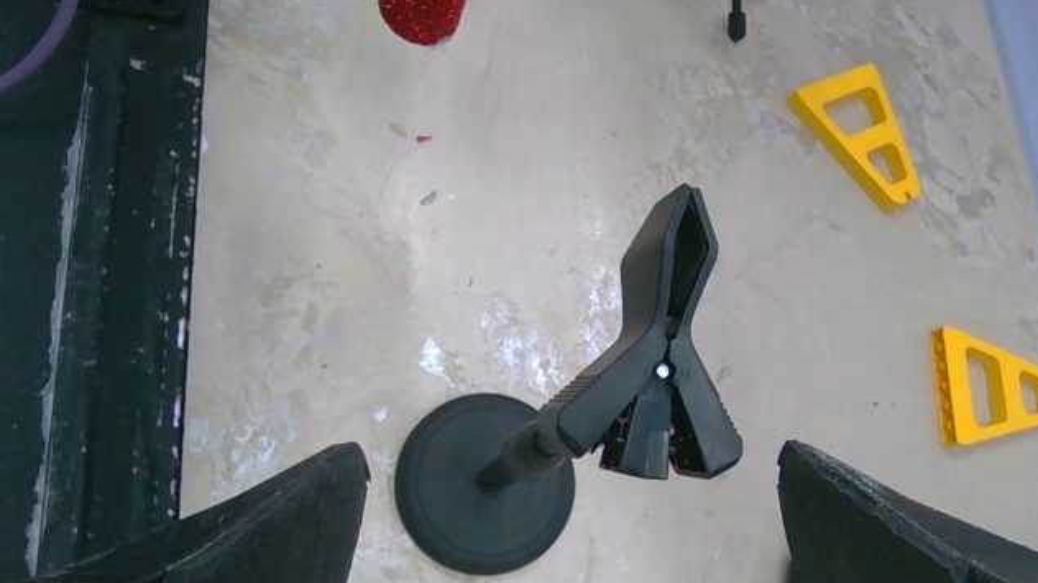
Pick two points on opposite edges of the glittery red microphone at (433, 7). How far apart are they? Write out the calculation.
Real size ≈ 3.8 cm
Edges: (380, 7), (463, 7)
Size in pixels = 463 - 380 = 83 px
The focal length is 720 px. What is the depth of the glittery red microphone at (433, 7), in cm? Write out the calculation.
Depth = focal length × real size / size in pixels = 720 × 3.8 / 83 = 33.0 cm
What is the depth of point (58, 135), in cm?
41.0
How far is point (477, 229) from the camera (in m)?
0.483
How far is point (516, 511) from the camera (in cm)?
42.6
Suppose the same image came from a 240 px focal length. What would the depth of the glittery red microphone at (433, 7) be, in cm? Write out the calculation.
Depth = focal length × real size / size in pixels = 240 × 3.8 / 83 = 11.0 cm
